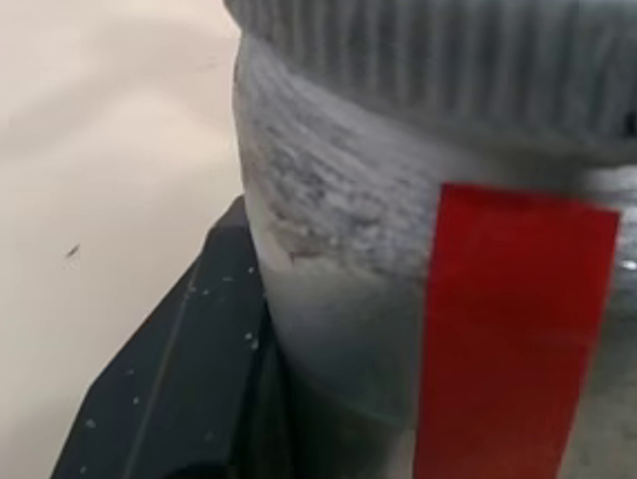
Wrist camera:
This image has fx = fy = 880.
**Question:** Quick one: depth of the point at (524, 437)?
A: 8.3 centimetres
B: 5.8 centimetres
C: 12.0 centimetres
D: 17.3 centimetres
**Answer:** B

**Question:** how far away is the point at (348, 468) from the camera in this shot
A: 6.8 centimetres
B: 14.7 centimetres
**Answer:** A

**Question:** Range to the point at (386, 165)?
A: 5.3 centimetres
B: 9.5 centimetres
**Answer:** A

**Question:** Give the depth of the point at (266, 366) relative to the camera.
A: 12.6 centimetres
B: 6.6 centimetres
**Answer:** B

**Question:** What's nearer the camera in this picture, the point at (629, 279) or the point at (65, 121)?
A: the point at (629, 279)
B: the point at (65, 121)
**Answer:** A

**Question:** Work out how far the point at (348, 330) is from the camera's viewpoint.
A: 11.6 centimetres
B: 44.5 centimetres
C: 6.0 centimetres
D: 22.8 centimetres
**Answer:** C

